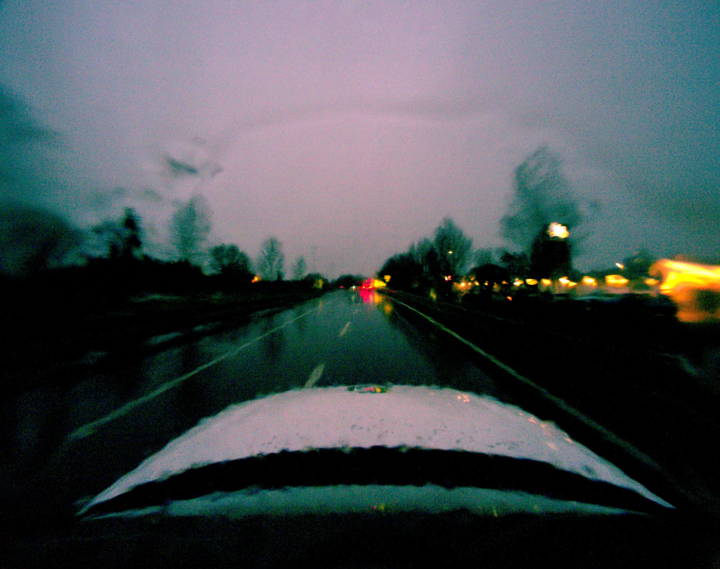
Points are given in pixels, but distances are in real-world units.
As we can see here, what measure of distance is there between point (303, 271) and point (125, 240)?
76.5 feet

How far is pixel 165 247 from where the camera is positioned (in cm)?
1554

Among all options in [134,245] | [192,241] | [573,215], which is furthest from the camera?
[134,245]

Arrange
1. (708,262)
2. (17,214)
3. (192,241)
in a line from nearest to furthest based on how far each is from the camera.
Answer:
(192,241), (17,214), (708,262)

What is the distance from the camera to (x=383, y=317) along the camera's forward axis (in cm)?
4845

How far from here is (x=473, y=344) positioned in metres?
6.67

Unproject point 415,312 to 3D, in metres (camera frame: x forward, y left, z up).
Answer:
(13.69, -2.57, -1.50)

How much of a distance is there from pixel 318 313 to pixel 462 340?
66.3 meters

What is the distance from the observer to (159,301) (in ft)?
136

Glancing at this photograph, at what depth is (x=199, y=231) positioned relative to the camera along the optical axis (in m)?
16.3

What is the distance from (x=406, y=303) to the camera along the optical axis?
1981cm

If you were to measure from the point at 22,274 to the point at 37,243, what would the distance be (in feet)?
12.2

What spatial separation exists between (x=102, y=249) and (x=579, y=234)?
44381mm

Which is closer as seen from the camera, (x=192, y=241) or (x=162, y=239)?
(x=162, y=239)

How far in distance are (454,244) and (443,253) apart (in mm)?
1049

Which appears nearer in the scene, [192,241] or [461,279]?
[192,241]

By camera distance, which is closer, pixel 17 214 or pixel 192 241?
pixel 192 241

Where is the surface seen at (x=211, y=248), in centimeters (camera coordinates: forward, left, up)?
(1651, 941, 207)

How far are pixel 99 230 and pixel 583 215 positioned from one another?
45219 millimetres

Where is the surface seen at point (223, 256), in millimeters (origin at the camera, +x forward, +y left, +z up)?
(17029, 8955, 1646)

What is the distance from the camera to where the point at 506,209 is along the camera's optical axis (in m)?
10.7

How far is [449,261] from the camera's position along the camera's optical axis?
21.0 m

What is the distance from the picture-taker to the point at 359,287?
229 ft
